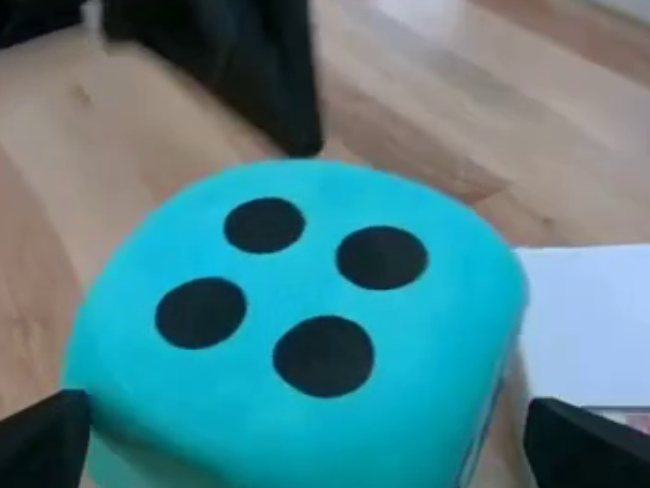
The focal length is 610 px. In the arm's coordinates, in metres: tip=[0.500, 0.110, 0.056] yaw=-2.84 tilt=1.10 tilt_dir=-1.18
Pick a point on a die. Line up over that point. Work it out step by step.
Die: at (299, 315)
Going straight down, the gripper lands at: (310, 417)
Error right in the picture ≈ 0.001 m
Error up in the picture ≈ 0.012 m
Picture right, in the arm's axes = (cos(yaw), sin(yaw)) = (cos(-2.84), sin(-2.84)) = (-0.955, -0.297)
Picture up, in the arm's axes = (-sin(yaw), cos(yaw)) = (0.297, -0.955)
Move = error right * picture right + error up * picture up = 0.001 * (-0.955, -0.297) + 0.012 * (0.297, -0.955) = (0.003, -0.012) m
New position = tip + move = (0.500, 0.110) + (0.003, -0.012) = (0.503, 0.098) m
Distance to move = sqrt(0.003^2 + (-0.012)^2) = 0.012 m
Lined up to begin with (within 0.02 m)? 0.012 < 0.02, so yes
